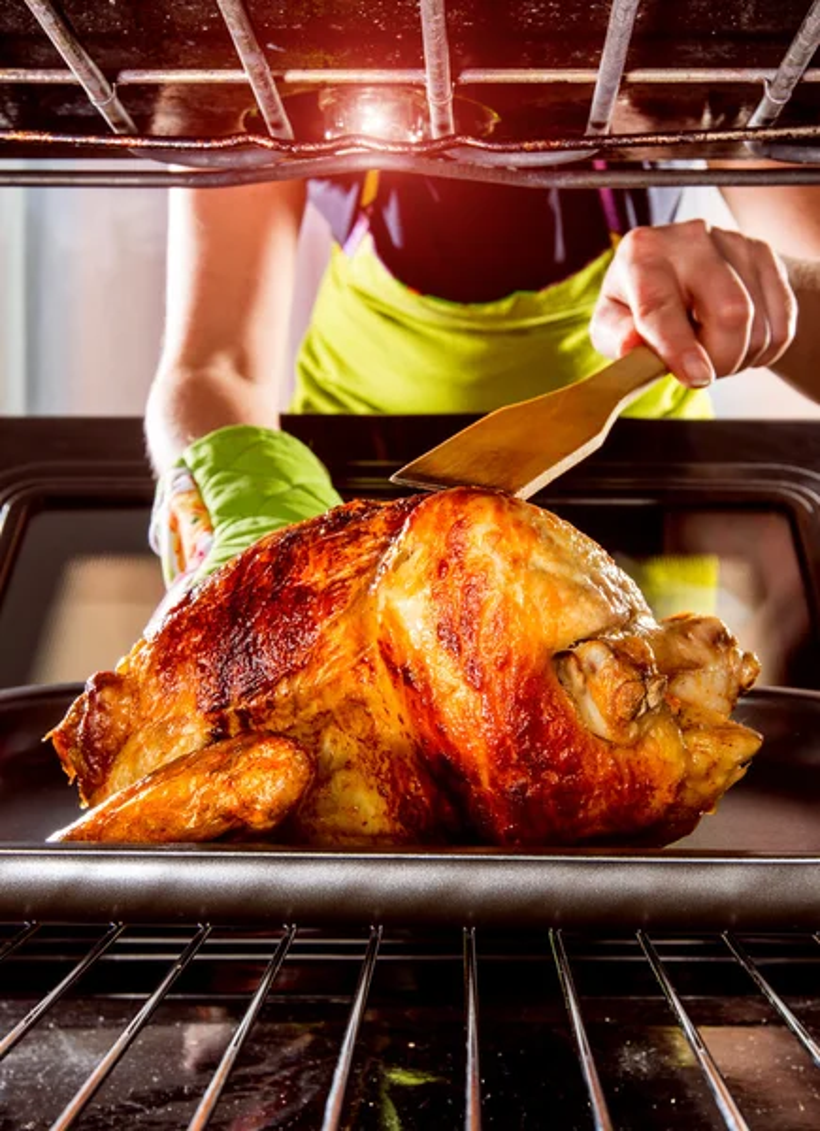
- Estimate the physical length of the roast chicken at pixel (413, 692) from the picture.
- about 36.6 cm
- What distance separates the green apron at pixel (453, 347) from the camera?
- about 167.1 cm
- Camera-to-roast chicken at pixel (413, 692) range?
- about 95.6 cm
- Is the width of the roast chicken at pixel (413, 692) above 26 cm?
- nope
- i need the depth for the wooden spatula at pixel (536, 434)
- about 99.2 cm
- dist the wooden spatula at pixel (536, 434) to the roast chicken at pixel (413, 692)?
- about 15.9 cm
